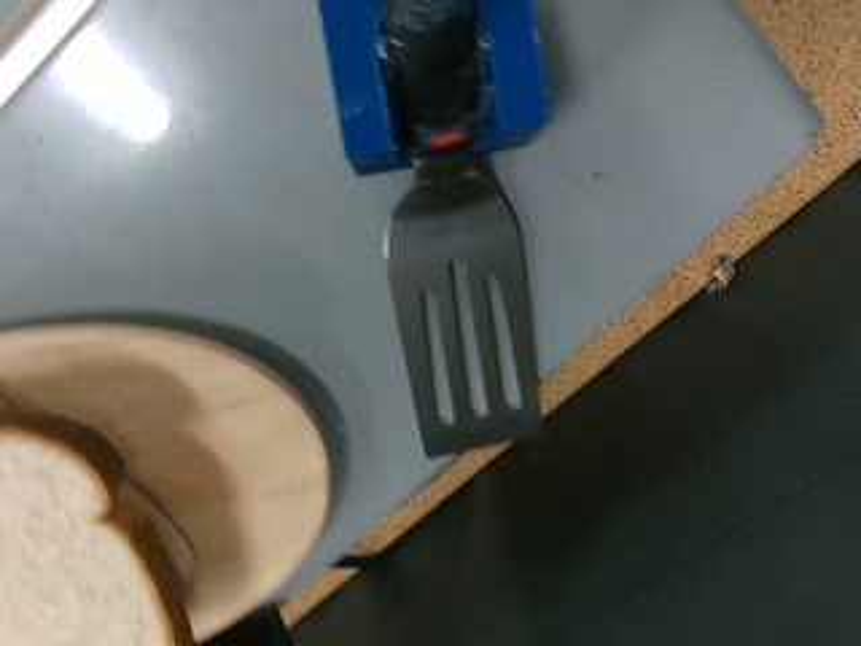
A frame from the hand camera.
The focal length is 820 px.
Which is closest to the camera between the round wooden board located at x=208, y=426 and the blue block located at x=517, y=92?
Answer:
the blue block
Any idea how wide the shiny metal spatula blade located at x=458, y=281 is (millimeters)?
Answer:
approximately 42 millimeters
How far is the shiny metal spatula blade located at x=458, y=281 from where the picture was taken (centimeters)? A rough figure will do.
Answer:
approximately 26 centimeters
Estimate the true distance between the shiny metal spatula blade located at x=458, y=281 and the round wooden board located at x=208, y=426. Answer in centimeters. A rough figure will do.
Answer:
approximately 9 centimeters
